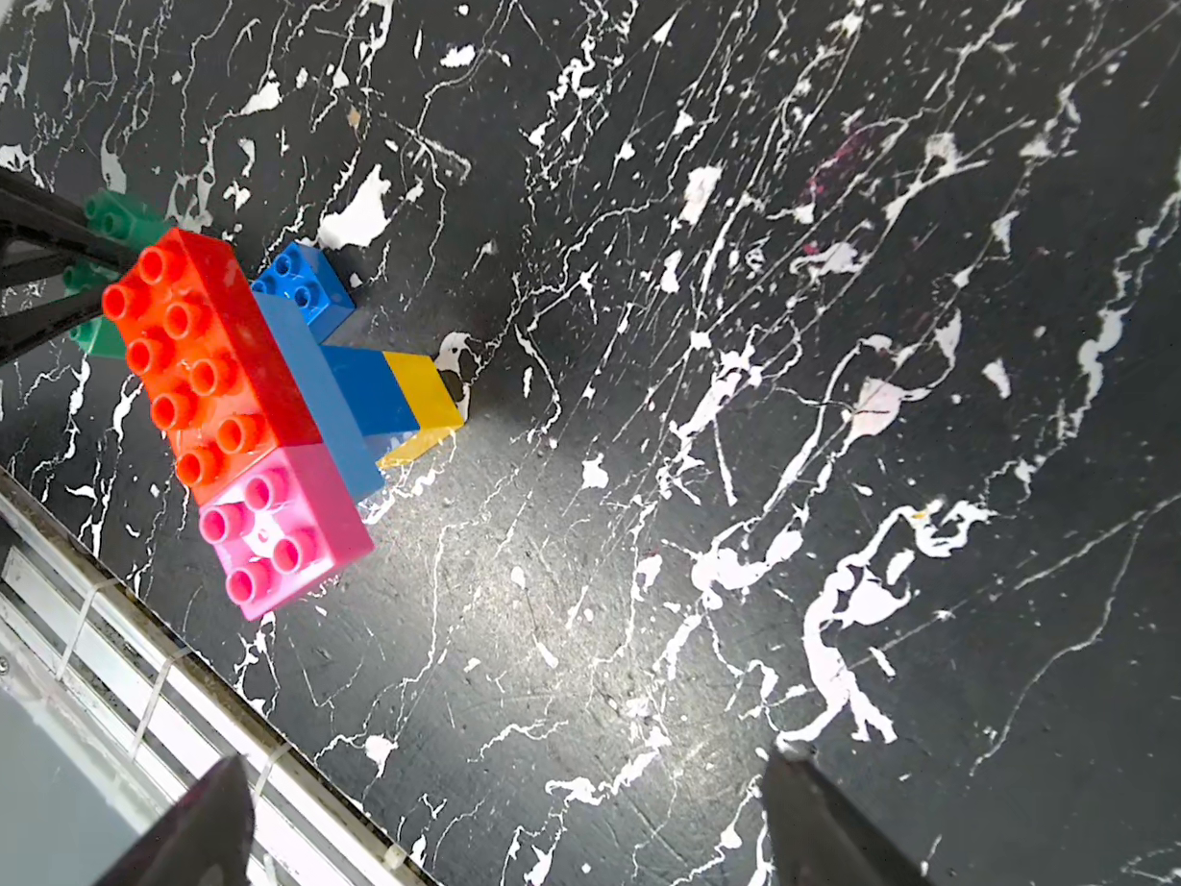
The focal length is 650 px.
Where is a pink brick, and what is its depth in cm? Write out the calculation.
Location: (286, 532)
Edges: (219, 560), (346, 489)
Apparent size = √((346 - 219)² + (560 - 489)²) = 145 px
Physical size ≈ 3.7 cm
Depth = focal length · physical size / apparent size = 650 · 3.7 / 145 = 16.6 cm
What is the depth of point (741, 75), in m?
0.230
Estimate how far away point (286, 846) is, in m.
0.313
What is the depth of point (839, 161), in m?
0.220
